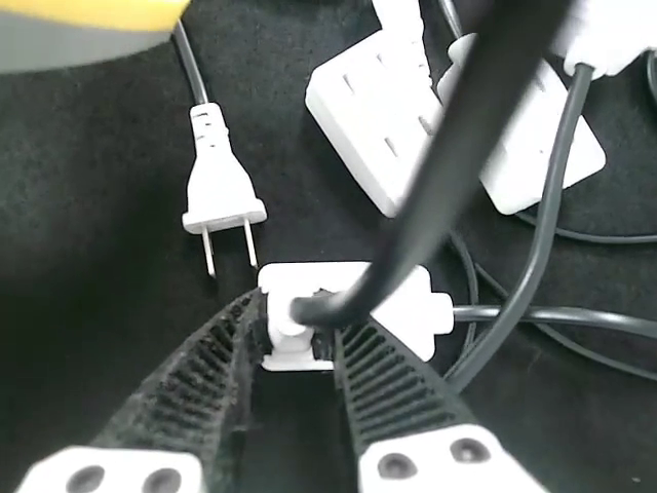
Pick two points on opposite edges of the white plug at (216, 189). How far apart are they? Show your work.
Actual span ≈ 1.8 cm
Edges: (188, 203), (248, 175)
Span in the image = √((248 - 188)² + (203 - 175)²) = 66 px
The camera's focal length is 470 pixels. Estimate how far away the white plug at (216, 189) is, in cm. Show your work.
Distance = focal length × actual span / span in the image = 470 × 1.8 / 66 = 12.8 cm
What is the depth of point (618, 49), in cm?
12.7
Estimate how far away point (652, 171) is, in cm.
14.7
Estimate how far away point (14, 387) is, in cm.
13.1
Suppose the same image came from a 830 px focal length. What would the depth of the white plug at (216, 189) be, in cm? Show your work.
Distance = focal length × actual span / span in the image = 830 × 1.8 / 66 = 22.6 cm
